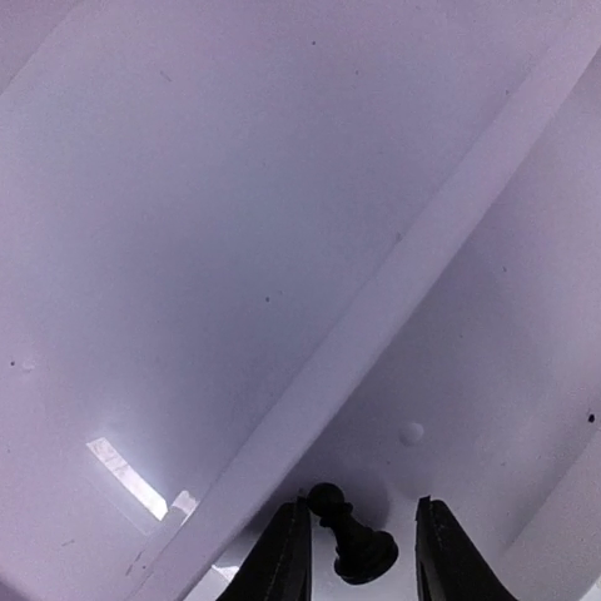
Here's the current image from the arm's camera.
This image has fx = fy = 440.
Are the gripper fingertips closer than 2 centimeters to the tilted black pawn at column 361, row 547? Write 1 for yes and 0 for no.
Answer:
1
